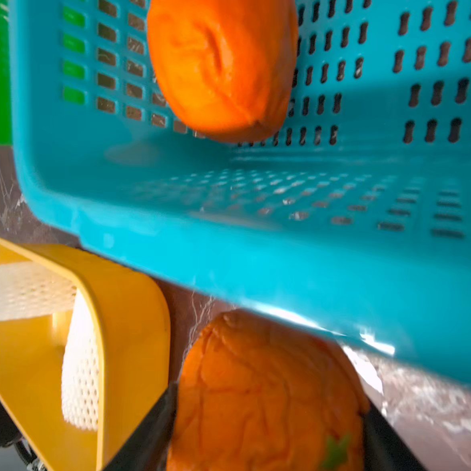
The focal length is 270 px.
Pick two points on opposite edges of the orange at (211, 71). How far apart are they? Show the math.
Physical size ~ 6.4 cm
Edge pixels: (155, 71), (293, 71)
Apparent size = 293 - 155 = 138 px
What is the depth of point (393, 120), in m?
0.13
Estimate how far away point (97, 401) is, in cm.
23.7
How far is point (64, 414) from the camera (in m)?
0.25
